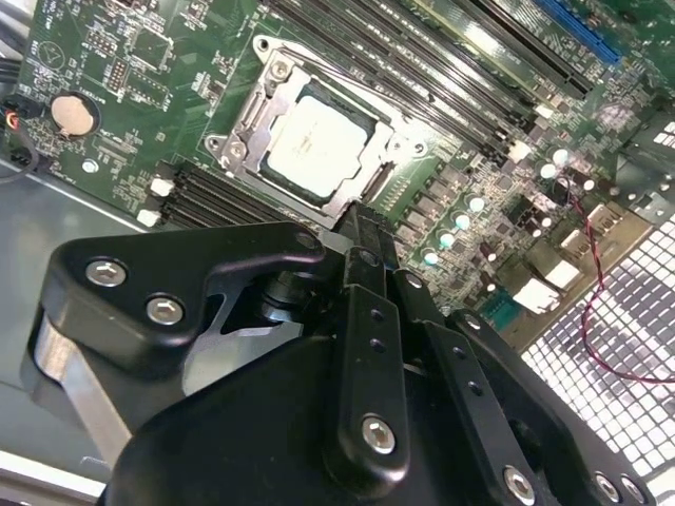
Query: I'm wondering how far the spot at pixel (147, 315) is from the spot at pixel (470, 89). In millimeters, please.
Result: Roughly 198mm.
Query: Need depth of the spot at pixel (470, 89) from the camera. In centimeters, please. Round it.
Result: It's about 21cm away.
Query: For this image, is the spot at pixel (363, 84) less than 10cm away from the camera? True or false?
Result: false
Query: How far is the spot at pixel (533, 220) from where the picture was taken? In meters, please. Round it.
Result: 0.24m, roughly.
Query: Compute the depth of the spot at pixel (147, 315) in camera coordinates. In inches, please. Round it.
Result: Around 3in.
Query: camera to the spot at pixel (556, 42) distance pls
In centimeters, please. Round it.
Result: About 20cm.
